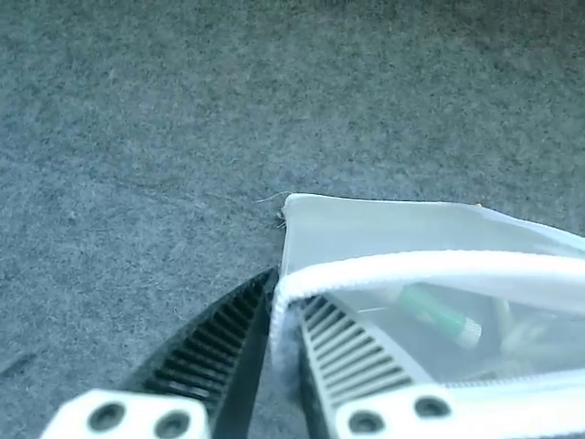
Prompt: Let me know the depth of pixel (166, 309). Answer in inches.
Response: roughly 11.1 inches

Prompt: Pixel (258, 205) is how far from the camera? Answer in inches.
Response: roughly 11.7 inches

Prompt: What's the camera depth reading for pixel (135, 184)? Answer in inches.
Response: roughly 11.6 inches

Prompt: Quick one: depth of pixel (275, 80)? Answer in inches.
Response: roughly 12.3 inches

